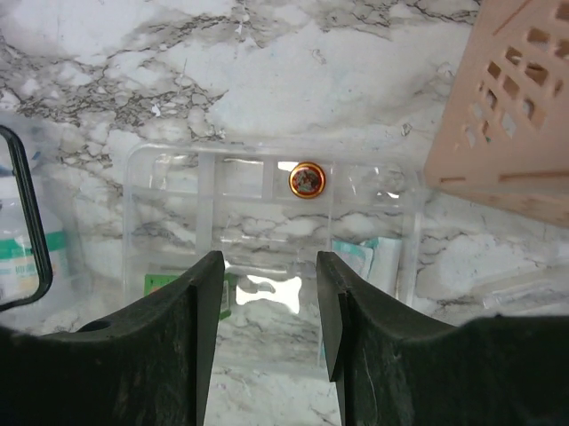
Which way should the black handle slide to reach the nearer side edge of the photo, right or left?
left
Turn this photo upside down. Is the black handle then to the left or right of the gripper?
right
